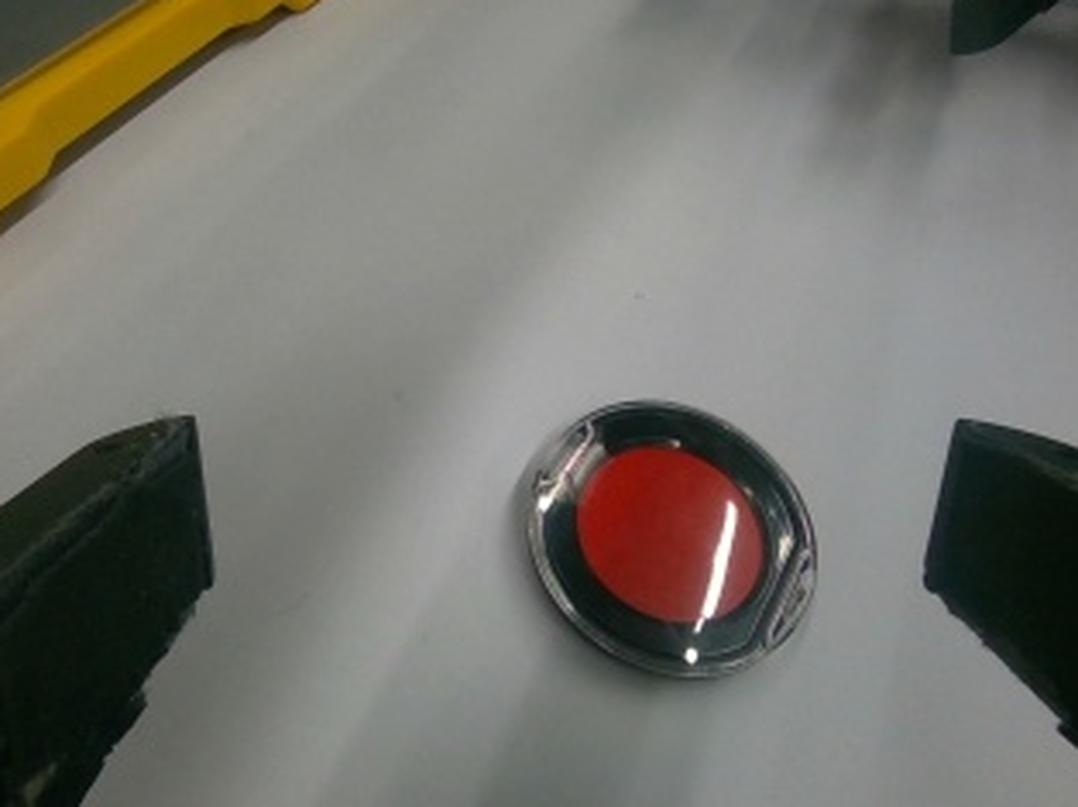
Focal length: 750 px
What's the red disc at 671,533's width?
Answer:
about 40 millimetres
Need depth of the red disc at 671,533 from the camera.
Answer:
about 162 millimetres
